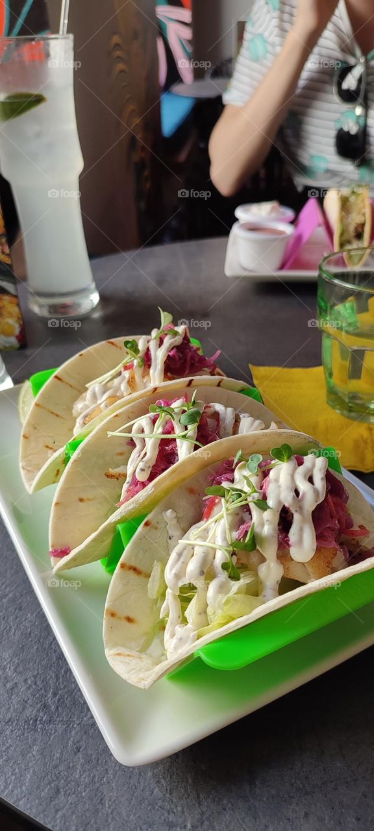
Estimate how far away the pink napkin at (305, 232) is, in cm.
63.2
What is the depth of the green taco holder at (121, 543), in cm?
26.8
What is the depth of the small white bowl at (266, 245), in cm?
59.4
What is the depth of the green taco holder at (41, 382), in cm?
39.8
